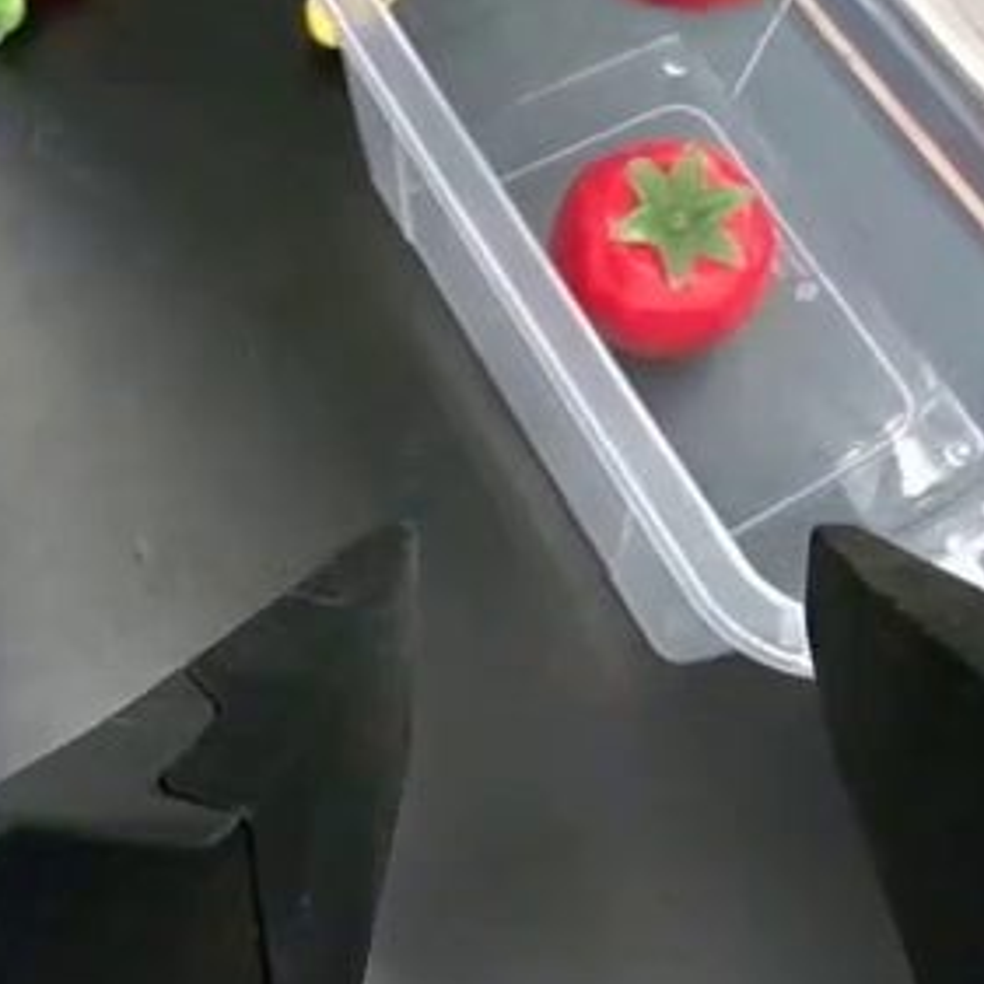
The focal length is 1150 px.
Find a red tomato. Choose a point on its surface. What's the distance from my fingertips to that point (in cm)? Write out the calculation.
Where the fingertips would meet: pixel (646, 587), depth ≈ 10.9 cm
Red tomato: pixel (667, 239), depth ≈ 34.5 cm
Forward = object depth − fingertip depth = 34.5 − 10.9 = 23.6 cm
Right of the fingertips ≈ 2.9 cm
Down from the fingertips ≈ -6.4 cm
Distance = √(forward² + right² + down²) = √(23.6² + 2.9² + (-6.4)²) = 24.6 cm
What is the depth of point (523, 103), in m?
0.435
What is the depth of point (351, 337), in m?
0.393
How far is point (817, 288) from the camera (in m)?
0.415
